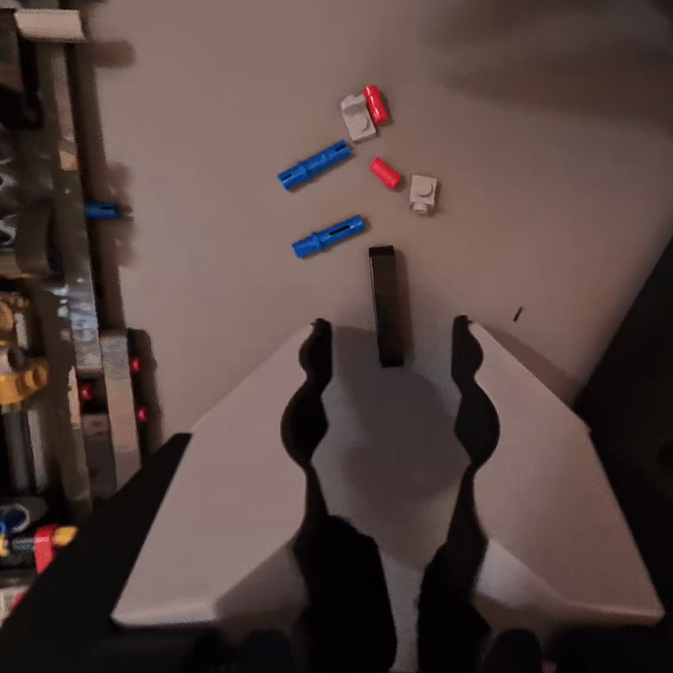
Given the spot at pixel 557,416 and the spot at pixel 5,426, return the one closer to the camera. the spot at pixel 557,416
Can you tell how far the spot at pixel 319,36 is from the camera? 6.4in
What's the depth of the spot at pixel 144,374 in this frame? 6.5in
Tell me how far into the scene the spot at pixel 566,6 sits, measured from the camera. 6.2in
What's the range from the camera to the spot at pixel 410,391? 6.3in
Depth estimate for the spot at pixel 365,139, please. 6.3in
